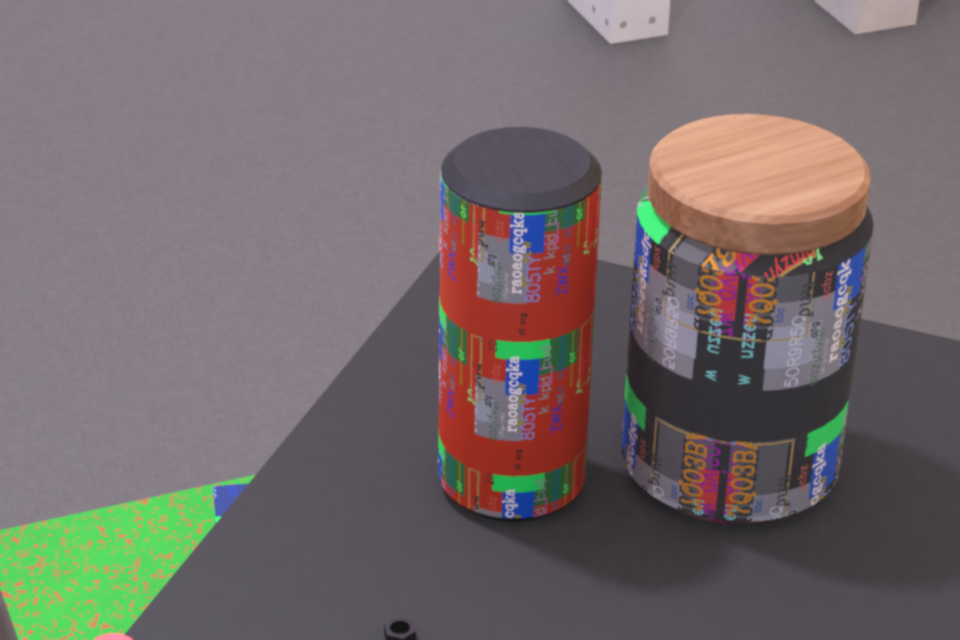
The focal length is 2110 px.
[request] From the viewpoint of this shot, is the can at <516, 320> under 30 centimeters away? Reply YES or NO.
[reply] NO
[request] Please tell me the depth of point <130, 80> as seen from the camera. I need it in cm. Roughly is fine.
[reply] around 311 centimeters
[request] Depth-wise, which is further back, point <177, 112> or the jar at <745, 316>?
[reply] point <177, 112>
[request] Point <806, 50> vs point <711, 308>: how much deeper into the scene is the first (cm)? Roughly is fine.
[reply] around 254 centimeters
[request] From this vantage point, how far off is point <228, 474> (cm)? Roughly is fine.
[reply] around 232 centimeters
